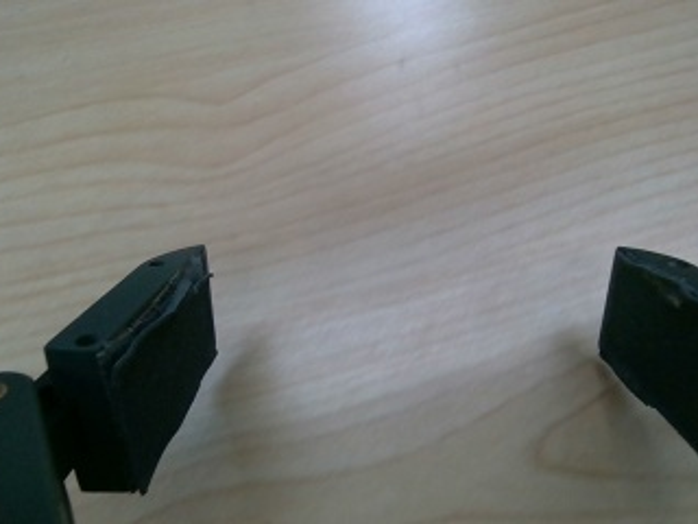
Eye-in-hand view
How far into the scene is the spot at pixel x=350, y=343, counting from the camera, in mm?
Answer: 114 millimeters.
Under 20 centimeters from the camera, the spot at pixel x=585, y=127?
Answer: yes
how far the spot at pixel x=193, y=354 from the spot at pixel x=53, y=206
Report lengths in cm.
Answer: Close to 9.0 centimeters.
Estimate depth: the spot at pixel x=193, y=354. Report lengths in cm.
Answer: About 8.7 centimeters.
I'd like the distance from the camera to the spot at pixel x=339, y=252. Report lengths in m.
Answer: About 0.126 meters.
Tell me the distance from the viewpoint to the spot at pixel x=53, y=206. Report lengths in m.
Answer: Maybe 0.144 meters.
